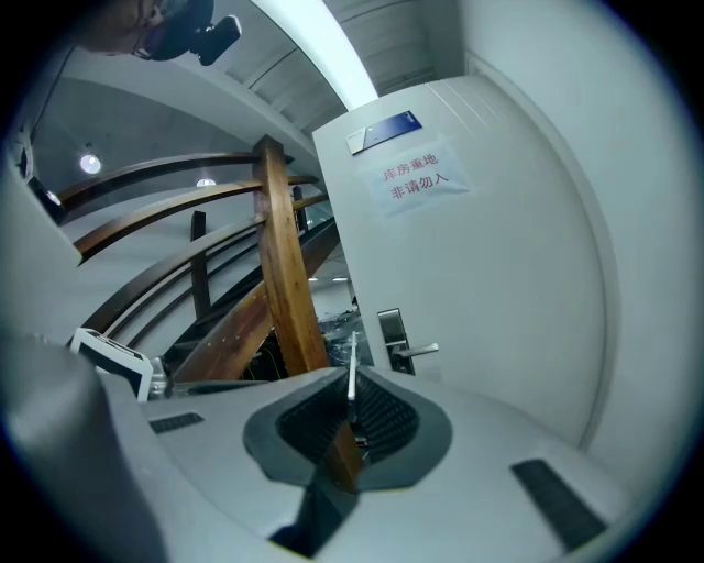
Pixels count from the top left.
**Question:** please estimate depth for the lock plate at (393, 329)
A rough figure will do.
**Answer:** approximately 49 centimeters

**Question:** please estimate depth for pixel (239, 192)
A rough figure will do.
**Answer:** approximately 62 centimeters

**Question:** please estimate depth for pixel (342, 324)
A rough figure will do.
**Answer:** approximately 122 centimeters

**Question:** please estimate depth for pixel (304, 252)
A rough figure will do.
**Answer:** approximately 106 centimeters

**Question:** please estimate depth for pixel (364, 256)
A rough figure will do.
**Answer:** approximately 53 centimeters

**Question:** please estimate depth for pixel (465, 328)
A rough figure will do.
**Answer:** approximately 42 centimeters

